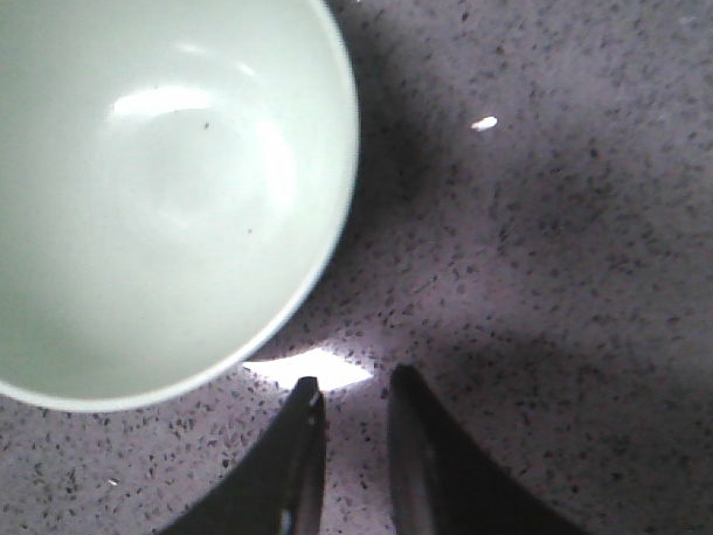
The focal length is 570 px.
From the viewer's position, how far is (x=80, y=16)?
17.7 centimetres

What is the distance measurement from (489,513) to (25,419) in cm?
18.7

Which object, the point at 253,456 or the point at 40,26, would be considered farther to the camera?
the point at 40,26

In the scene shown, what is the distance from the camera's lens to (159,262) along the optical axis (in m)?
0.189

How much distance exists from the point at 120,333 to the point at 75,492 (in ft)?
0.213

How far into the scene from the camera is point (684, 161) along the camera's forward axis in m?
0.174

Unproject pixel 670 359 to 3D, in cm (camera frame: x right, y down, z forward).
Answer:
(9.1, 2.7, 17.0)

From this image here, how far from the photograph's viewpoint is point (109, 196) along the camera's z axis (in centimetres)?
19.3

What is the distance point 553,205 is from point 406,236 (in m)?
0.046

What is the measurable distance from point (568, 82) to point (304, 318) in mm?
112

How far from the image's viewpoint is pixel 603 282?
0.175 meters

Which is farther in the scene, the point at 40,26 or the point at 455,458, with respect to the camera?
the point at 40,26

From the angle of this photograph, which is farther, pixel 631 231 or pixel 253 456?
pixel 631 231

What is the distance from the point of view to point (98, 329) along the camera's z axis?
0.171 metres

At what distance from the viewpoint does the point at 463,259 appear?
0.595ft

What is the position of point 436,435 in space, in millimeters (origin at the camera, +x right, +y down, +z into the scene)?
(12, 25, 87)

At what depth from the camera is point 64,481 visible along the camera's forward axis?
19.5 cm

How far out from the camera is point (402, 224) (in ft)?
0.607

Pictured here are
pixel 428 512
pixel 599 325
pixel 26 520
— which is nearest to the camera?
pixel 428 512

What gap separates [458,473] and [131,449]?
149 mm

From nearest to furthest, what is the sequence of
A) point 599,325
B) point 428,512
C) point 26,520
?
point 428,512 < point 599,325 < point 26,520

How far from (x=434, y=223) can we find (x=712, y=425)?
0.322 feet

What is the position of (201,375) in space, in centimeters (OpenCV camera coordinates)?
(-3.7, 2.6, 13.9)
